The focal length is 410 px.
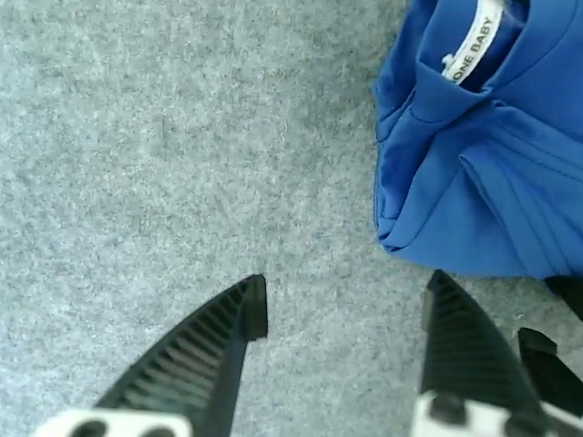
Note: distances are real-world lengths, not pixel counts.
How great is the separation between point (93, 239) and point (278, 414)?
0.146 metres

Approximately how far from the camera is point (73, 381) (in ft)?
0.791

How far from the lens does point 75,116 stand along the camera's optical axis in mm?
196

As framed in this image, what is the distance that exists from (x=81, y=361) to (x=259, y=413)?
0.107 m

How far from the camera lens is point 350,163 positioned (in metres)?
0.203

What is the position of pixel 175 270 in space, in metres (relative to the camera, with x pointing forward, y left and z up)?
(0.220, 0.061, -0.028)

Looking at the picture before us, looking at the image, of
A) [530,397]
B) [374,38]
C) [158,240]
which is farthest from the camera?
[158,240]

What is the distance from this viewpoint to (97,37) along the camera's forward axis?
18.6cm

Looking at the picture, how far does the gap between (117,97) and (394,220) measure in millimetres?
143

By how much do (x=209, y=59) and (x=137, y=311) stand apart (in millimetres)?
138

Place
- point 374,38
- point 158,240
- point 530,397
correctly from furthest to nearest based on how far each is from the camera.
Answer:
point 158,240 > point 374,38 > point 530,397

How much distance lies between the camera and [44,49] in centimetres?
18.7

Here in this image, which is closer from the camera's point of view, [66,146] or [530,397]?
[530,397]

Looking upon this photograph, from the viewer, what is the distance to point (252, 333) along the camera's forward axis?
120mm

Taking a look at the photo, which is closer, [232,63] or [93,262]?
[232,63]

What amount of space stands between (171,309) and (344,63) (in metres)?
0.156

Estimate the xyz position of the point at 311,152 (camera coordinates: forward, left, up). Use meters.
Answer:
(0.201, -0.010, 0.033)

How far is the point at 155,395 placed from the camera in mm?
83

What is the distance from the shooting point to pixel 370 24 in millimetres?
183

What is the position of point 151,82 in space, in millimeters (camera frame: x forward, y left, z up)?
(192, 64, 64)

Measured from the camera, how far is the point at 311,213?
0.211 meters

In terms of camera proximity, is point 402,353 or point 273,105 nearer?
point 273,105

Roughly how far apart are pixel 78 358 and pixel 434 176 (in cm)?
21.7
